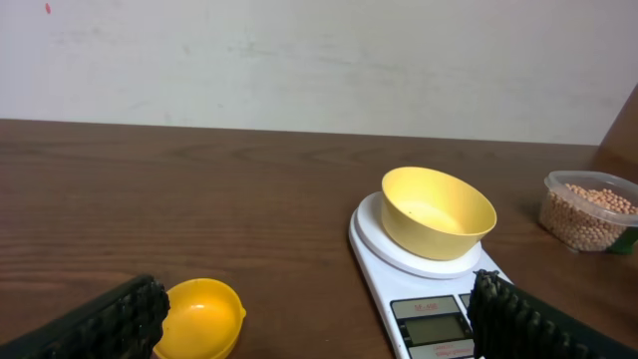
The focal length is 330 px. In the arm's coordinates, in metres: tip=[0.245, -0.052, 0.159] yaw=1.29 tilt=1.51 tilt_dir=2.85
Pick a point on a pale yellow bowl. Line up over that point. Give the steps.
Pale yellow bowl: pixel (437, 213)
Spot straight below the gripper: below the image
Gap right in the image ≈ 0.157 m
Gap up in the image ≈ 0.243 m
Image right, in the arm's axes = (cos(yaw), sin(yaw)) = (cos(1.29), sin(1.29)) = (0.277, 0.961)
Image up, in the arm's axes = (-sin(yaw), cos(yaw)) = (-0.961, 0.277)
Move = gap right × image right + gap up × image up = 0.157 × (0.277, 0.961) + 0.243 × (-0.961, 0.277) = (-0.190, 0.218) m
New position = tip + move = (0.245, -0.052) + (-0.190, 0.218) = (0.055, 0.166) m
Length of the move = √((-0.190)² + 0.218²) = 0.289 m
Lined up before moving (within 0.02 m)? 0.289 ≥ 0.02, so no
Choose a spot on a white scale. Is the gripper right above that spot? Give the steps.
White scale: pixel (420, 287)
Spot straight below the gripper: below the image
Gap right in the image ≈ 0.118 m
Gap up in the image ≈ 0.147 m
Image right, in the arm's axes = (cos(yaw), sin(yaw)) = (cos(1.29), sin(1.29)) = (0.277, 0.961)
Image up, in the arm's axes = (-sin(yaw), cos(yaw)) = (-0.961, 0.277)
Move = gap right × image right + gap up × image up = 0.118 × (0.277, 0.961) + 0.147 × (-0.961, 0.277) = (-0.109, 0.154) m
New position = tip + move = (0.245, -0.052) + (-0.109, 0.154) = (0.136, 0.102) m
Length of the move = √((-0.109)² + 0.154²) = 0.189 m
Lined up (within 0.02 m)? 0.189 ≥ 0.02, so no
